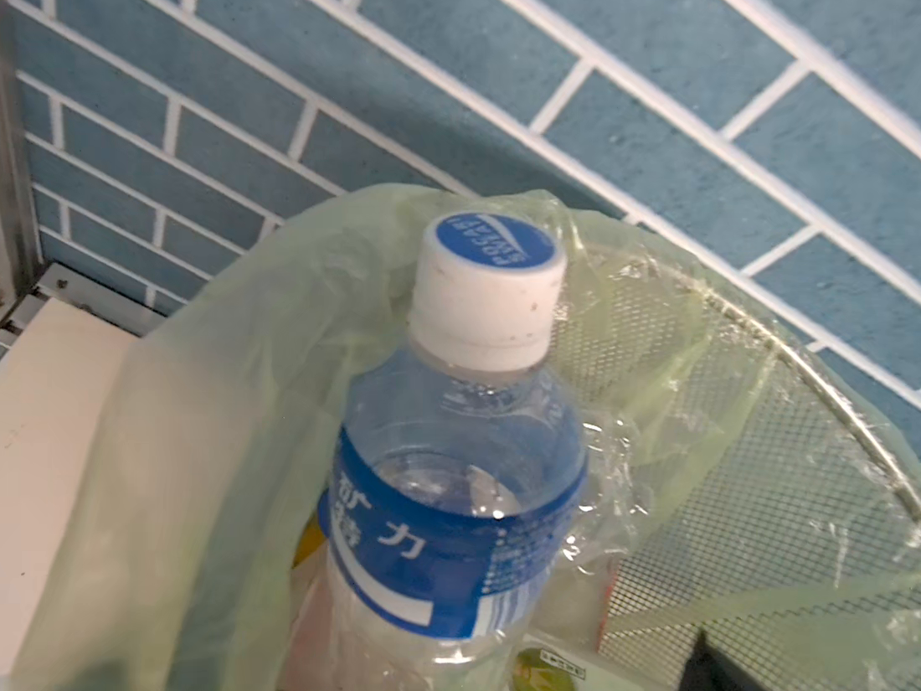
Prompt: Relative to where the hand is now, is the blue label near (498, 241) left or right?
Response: right

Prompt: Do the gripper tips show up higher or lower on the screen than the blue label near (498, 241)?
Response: lower

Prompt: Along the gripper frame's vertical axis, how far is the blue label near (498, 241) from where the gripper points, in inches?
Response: up by 2.1

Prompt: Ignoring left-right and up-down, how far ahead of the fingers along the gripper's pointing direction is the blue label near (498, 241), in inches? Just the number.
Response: 2.1

